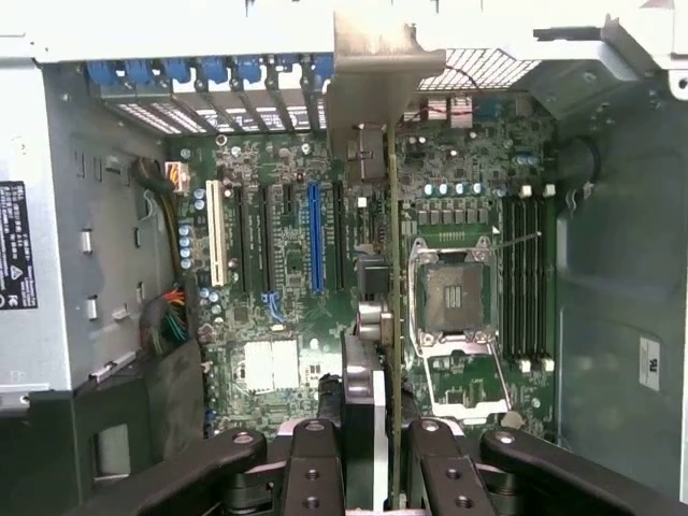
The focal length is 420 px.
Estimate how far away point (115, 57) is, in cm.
20.2
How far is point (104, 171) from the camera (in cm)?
25.9
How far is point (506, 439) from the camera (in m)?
0.099
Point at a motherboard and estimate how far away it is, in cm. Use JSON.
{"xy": [283, 237], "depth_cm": 35.7}
